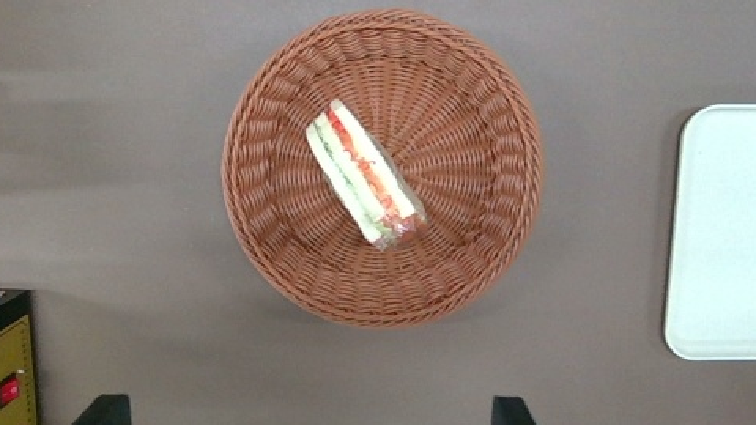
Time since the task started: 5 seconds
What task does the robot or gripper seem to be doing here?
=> It seems to be moving a food item into or out of a container.
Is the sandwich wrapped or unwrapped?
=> The sandwich is wrapped in clear plastic.
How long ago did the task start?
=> The task started 5 seconds ago.
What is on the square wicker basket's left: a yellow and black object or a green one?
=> The basket is round, not square; the object is yellow and black.
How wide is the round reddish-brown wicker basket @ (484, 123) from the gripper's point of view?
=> Around 11.5 inches
